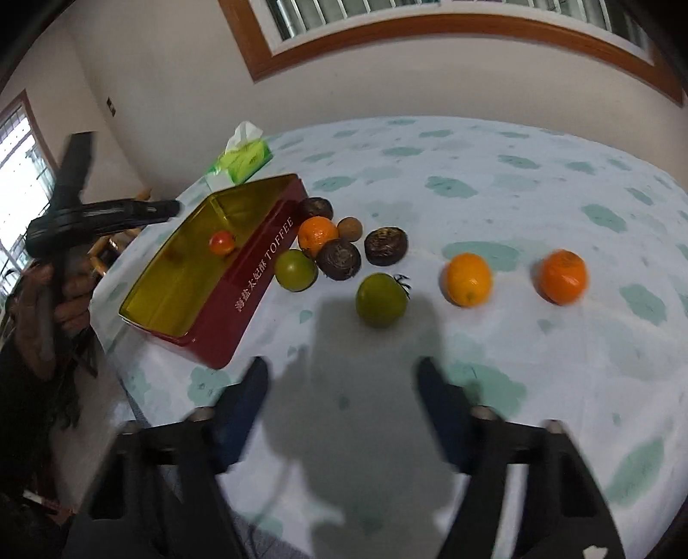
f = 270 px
Could you estimate how far the surface at <296, 358> is from the camera?
About 19.2 centimetres.
Could you estimate how far the surface at <294, 183> is from the camera?
About 28.2 centimetres.
Could you estimate how far the surface at <167, 394> is from the camera?
About 20.1 centimetres.
Could you estimate how far the surface at <158, 295> is from the camera?
About 29.3 centimetres.
Could you estimate how far the surface at <256, 326> is from the camera?
About 22.4 centimetres.
Could you estimate how far the surface at <363, 383> is from the camera?
About 16.7 centimetres.
